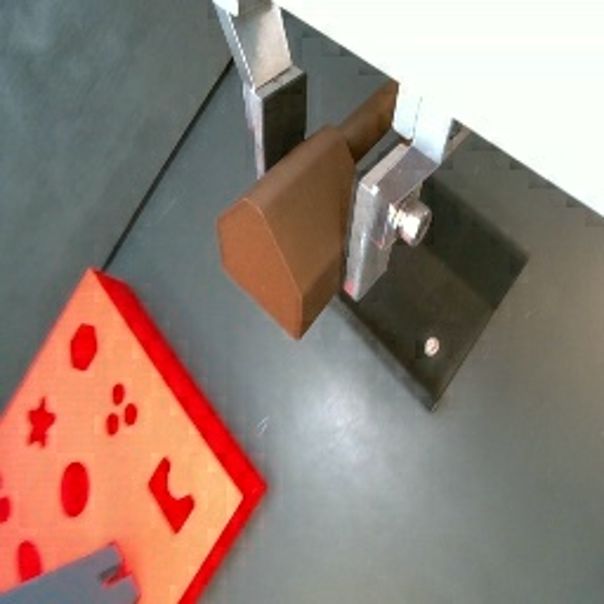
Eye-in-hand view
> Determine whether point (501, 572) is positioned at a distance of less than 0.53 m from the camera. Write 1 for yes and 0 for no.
1
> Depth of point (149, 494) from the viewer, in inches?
approx. 12 in
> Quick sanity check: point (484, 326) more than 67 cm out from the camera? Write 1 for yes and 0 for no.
0
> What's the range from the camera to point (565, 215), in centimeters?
approx. 28 cm
